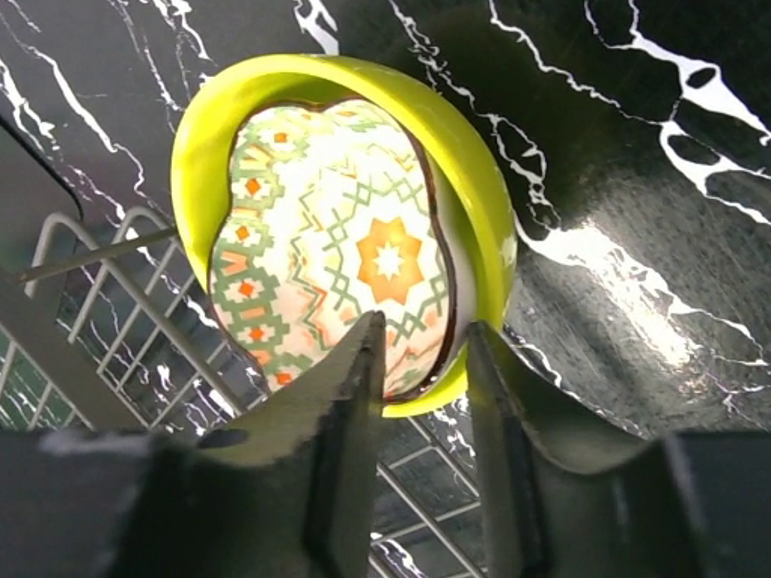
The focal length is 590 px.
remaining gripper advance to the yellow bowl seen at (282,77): 0.06 m
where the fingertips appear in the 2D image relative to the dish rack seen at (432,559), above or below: Above
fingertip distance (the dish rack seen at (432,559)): 0.22 m
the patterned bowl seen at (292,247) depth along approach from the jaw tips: 0.04 m
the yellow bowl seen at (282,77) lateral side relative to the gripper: Left
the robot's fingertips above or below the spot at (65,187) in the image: Below
